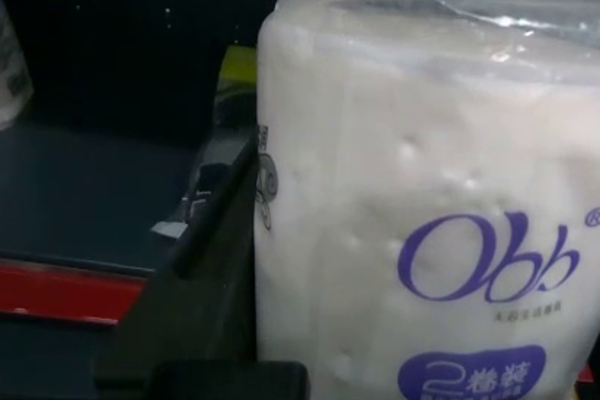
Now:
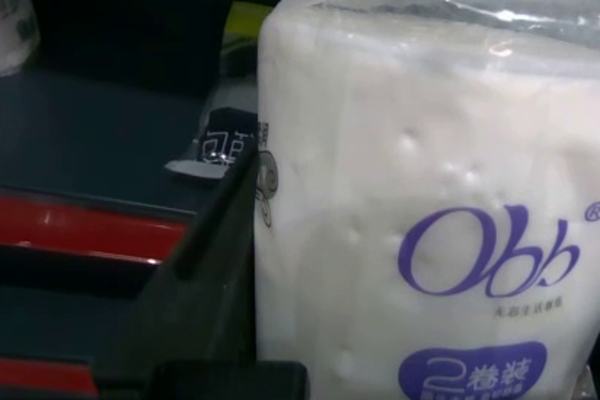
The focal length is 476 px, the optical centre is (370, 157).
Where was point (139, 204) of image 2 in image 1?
[127, 267]
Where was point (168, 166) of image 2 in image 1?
[155, 228]
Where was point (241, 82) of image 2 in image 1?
[234, 134]
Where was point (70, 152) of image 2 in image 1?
[59, 211]
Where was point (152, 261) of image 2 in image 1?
hidden
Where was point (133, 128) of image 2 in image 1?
[124, 184]
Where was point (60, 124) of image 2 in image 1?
[50, 182]
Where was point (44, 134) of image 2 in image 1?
[33, 193]
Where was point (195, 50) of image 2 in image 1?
[190, 96]
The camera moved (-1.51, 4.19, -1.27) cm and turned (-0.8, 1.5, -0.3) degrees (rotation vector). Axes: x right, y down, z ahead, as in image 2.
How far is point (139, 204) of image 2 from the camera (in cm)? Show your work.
In image 1: (127, 267)
Lens distortion: small
Without the rotation = (127, 267) rotated by (0.8, -1.5, 0.3) degrees = (111, 260)
Shift in y = 260 − 204 = 56 px
Pixels from centre = 260 − 157 = 103 px
Depth = (focal length × move down − pixels from centre × move ahead) ÷ shift = (476 × 4.19 − 103 × (-1.27)) ÷ 56 = (1994.44 − (-130.81)) ÷ 56 = 2125.25 ÷ 56 = 38.0 cm
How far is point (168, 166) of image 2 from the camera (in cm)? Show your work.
In image 1: (155, 228)
Lens distortion: small
Without the rotation = (155, 228) rotated by (0.8, -1.5, 0.3) degrees = (140, 221)
Shift in y = 221 − 166 = 55 px
Pixels from centre = 221 − 157 = 64 px
Depth = (focal length × move down − pixels from centre × move ahead) ÷ shift = (476 × 4.19 − 64 × (-1.27)) ÷ 55 = (1994.44 − (-81.28)) ÷ 55 = 2075.72 ÷ 55 = 37.7 cm
